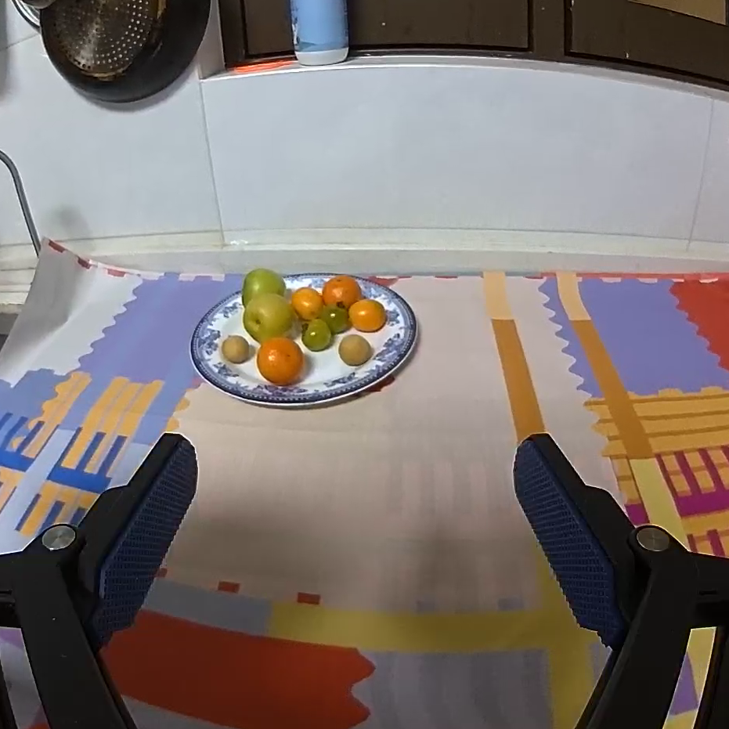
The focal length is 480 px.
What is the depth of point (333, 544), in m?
0.28
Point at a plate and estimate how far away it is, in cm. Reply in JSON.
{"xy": [329, 378], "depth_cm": 41.4}
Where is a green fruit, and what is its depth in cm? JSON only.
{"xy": [268, 318], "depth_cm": 44.1}
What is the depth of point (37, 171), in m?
0.55
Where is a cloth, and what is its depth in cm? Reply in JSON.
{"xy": [355, 608], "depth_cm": 23.8}
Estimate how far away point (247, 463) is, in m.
0.34
